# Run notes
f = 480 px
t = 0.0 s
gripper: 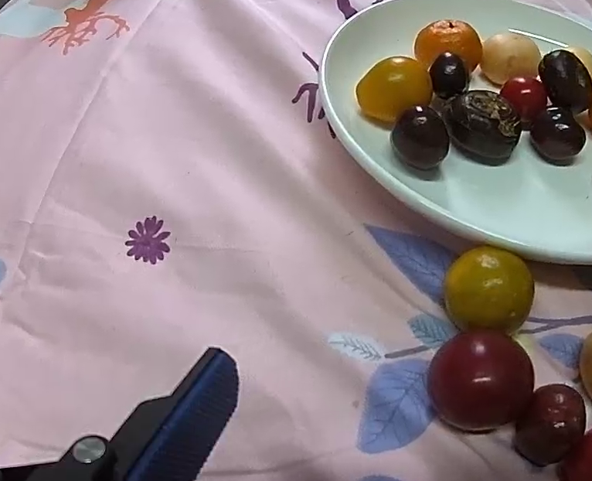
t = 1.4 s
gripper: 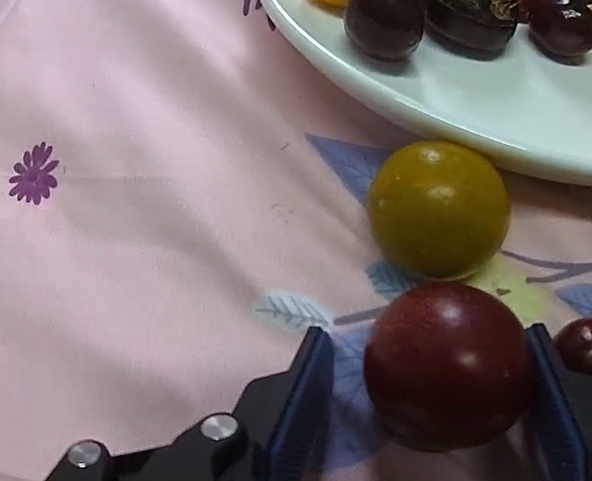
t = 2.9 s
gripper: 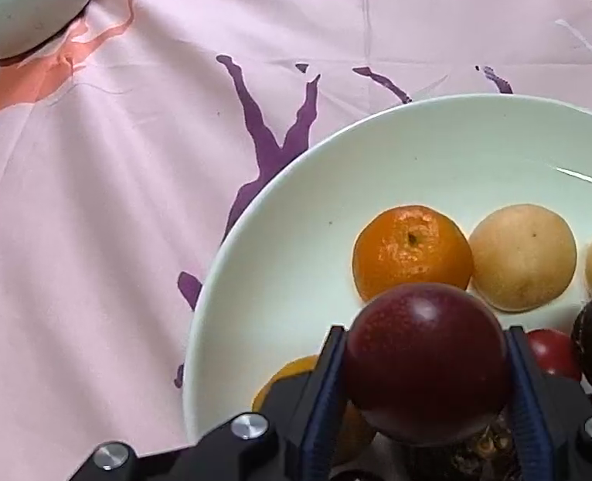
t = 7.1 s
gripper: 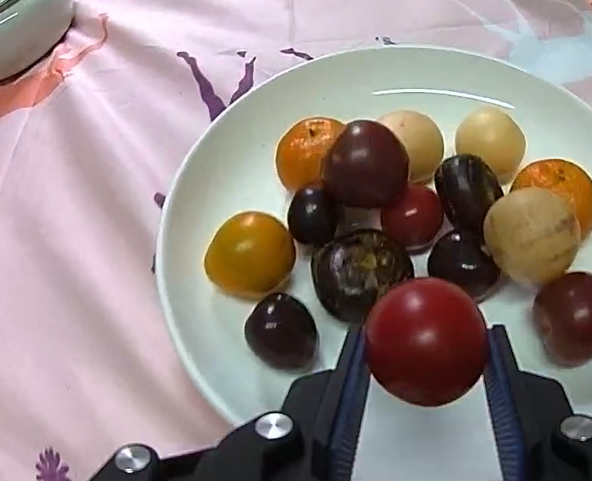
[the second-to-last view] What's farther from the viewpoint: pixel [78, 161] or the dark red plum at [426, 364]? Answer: pixel [78, 161]
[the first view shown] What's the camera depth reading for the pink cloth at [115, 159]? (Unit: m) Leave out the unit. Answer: 0.272
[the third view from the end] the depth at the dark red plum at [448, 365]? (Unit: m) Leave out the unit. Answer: 0.093
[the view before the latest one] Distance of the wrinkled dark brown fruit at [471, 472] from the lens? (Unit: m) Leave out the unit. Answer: 0.129
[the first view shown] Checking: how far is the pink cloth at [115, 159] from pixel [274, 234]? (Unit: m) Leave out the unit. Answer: 0.117
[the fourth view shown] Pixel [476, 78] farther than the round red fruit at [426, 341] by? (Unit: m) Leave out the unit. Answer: 0.168
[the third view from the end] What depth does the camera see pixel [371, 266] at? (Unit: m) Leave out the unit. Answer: 0.141
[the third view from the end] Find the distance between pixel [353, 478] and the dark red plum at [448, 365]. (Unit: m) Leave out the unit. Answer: 0.044
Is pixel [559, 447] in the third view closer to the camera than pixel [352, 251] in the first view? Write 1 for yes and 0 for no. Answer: 1
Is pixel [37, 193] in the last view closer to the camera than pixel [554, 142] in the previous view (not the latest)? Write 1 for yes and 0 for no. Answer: 0
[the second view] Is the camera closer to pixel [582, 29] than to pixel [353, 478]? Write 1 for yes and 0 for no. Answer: 0
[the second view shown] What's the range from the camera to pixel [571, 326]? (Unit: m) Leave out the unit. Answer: 0.106
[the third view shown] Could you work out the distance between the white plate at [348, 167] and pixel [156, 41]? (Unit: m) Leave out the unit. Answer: 0.197
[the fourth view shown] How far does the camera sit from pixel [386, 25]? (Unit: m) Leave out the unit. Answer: 0.355
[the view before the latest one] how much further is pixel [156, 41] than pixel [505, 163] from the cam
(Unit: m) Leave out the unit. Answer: 0.104
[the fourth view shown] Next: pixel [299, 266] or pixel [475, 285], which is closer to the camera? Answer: pixel [475, 285]
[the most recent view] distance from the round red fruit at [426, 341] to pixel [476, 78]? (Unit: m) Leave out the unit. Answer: 0.225
